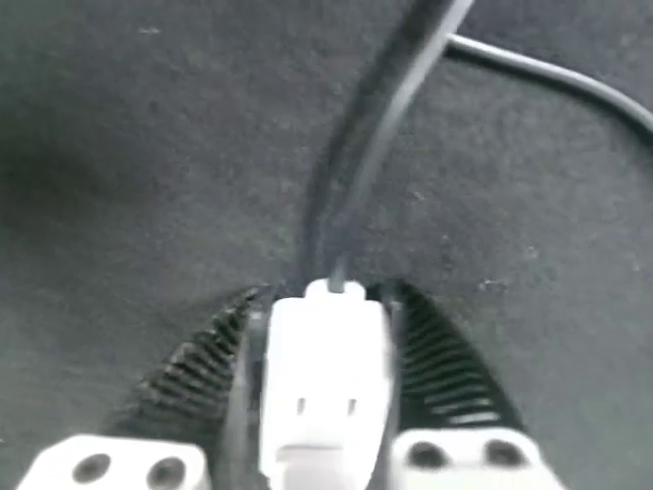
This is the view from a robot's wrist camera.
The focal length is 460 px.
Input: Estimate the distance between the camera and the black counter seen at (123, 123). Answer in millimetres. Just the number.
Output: 101
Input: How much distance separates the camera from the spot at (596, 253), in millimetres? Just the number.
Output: 118
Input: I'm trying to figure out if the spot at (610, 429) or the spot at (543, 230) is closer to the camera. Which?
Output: spot at (543, 230)
